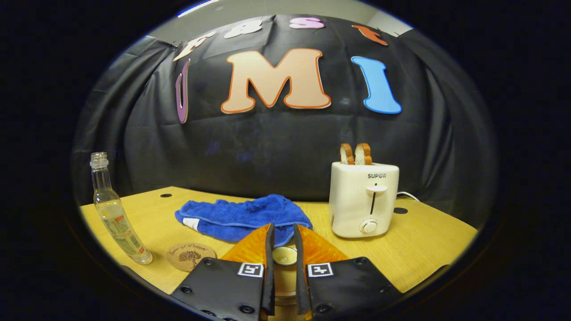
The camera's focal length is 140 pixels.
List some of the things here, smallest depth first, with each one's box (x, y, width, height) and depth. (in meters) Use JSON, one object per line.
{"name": "white toaster", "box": [329, 162, 70, 76], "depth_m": 0.221}
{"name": "blue towel", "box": [174, 194, 139, 53], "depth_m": 0.277}
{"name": "bread slice", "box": [340, 143, 15, 22], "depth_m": 0.306}
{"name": "bread slice", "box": [355, 143, 17, 22], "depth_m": 0.311}
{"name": "colorful letter cutout", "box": [351, 56, 50, 58], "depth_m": 0.375}
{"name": "colorful letter cutout", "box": [221, 48, 110, 65], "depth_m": 0.393}
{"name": "colorful letter cutout", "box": [175, 59, 15, 64], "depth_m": 0.454}

